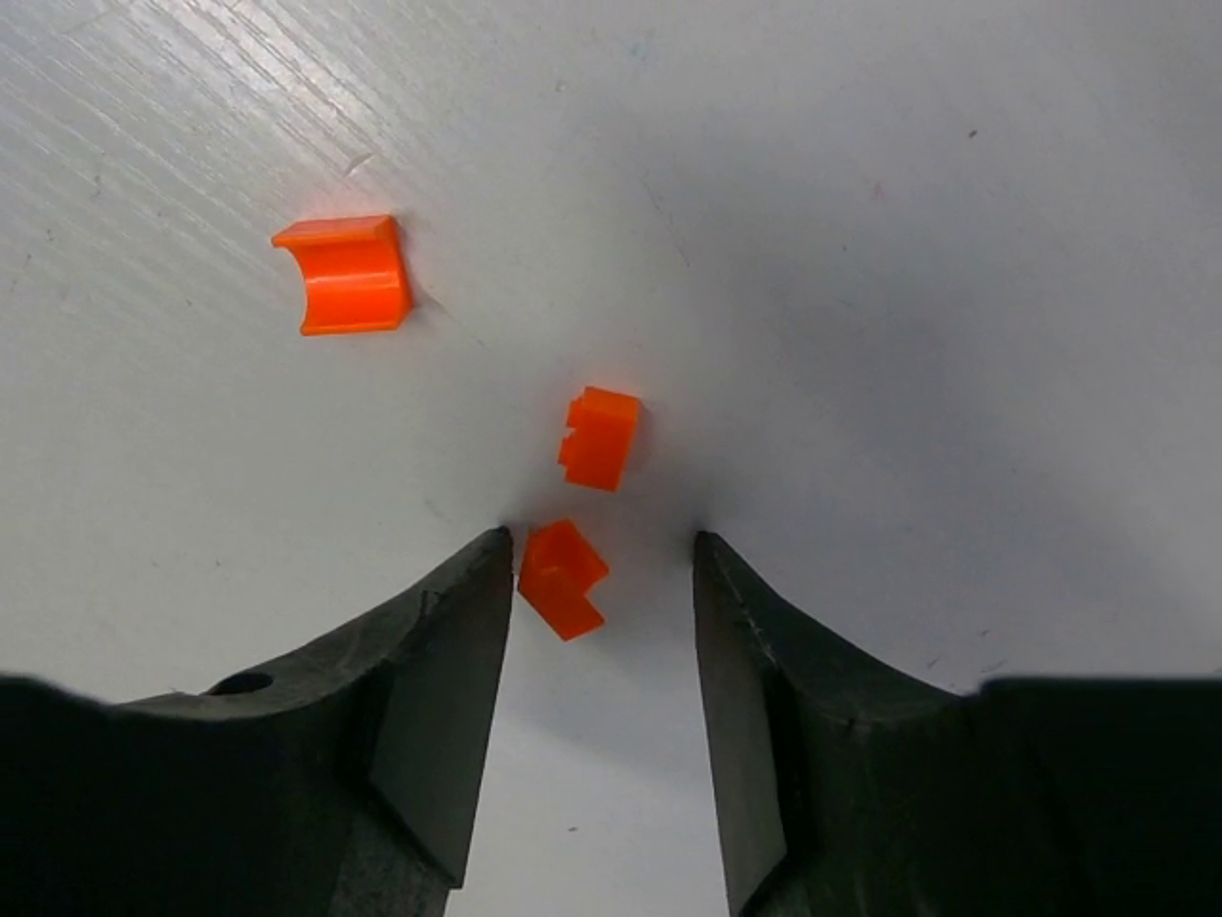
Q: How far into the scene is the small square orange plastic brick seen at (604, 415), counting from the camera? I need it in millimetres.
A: 128 mm.
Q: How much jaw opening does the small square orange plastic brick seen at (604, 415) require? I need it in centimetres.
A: 1.1 cm.
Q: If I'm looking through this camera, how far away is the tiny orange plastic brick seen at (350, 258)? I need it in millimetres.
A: 116 mm.
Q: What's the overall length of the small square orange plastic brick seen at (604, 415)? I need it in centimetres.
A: 1.7 cm.
